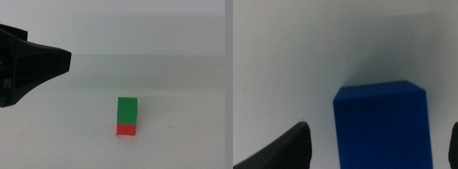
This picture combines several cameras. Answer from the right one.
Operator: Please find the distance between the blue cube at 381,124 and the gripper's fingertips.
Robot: 1.3 cm.
